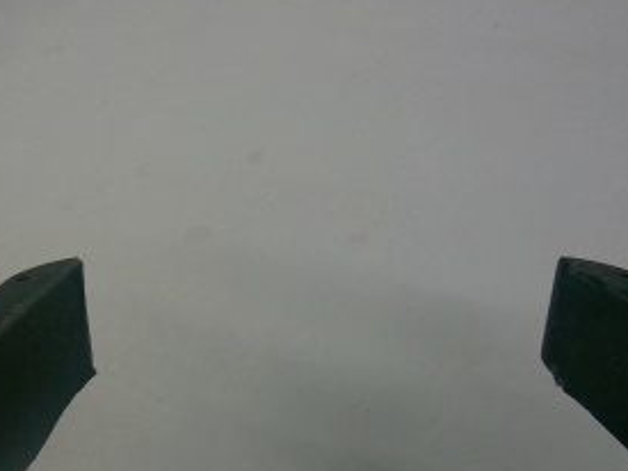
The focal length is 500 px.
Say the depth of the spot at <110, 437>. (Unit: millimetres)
Approx. 138 millimetres
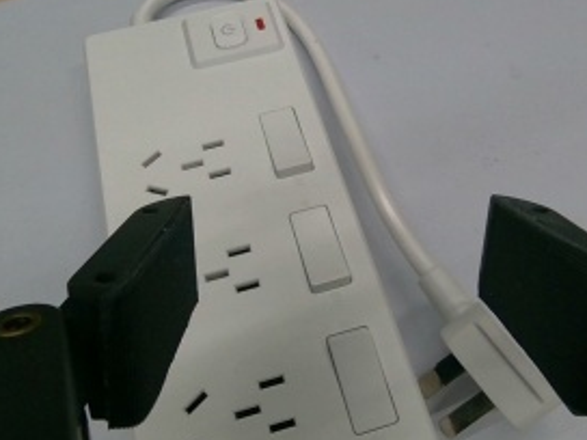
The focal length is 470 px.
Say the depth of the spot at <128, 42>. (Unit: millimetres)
Approx. 200 millimetres
